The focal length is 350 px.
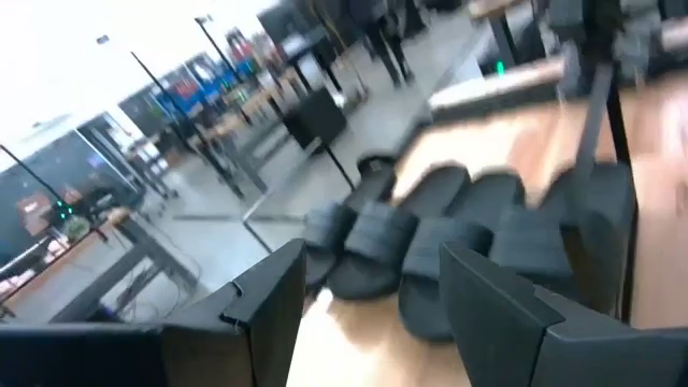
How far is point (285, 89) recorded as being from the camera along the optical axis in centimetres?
419.2

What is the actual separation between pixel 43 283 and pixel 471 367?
3315mm

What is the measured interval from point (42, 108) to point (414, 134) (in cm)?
405.8

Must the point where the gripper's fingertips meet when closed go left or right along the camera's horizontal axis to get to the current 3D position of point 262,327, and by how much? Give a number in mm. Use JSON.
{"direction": "left", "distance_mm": 26}

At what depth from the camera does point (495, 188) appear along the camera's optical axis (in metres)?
0.423

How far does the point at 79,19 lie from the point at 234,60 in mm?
1515

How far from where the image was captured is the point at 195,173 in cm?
418.2

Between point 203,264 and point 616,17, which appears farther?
point 203,264

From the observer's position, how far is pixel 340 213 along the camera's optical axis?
0.521 meters

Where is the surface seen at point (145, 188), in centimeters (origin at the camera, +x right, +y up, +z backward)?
(-224.5, 9.0, -387.2)

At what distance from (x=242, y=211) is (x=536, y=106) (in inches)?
138.98

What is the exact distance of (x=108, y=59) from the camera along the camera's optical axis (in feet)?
11.892

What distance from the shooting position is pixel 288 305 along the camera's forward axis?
0.272 feet

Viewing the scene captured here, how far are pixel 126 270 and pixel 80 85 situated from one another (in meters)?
2.073

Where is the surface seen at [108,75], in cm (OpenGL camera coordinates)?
(-251.5, 127.6, -363.7)

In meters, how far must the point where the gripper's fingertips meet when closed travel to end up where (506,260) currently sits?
0.238

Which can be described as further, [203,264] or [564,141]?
[203,264]

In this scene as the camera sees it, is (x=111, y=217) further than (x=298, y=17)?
No

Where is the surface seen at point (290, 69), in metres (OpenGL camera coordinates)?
(-0.675, 1.547, -4.221)

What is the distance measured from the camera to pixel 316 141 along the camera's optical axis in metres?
3.779

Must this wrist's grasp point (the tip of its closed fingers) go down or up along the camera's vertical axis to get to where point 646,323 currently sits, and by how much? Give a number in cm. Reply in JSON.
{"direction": "down", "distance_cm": 9.2}

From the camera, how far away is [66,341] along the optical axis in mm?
35

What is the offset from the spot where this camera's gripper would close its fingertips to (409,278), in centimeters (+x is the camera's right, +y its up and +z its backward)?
(6.0, -7.4, -28.3)

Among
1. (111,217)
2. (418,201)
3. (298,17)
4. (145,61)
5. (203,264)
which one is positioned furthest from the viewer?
(298,17)

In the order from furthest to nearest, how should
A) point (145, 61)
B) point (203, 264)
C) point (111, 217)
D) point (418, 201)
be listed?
point (145, 61) > point (203, 264) > point (111, 217) > point (418, 201)

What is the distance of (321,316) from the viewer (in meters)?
0.533

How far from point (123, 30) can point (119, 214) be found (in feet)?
7.175
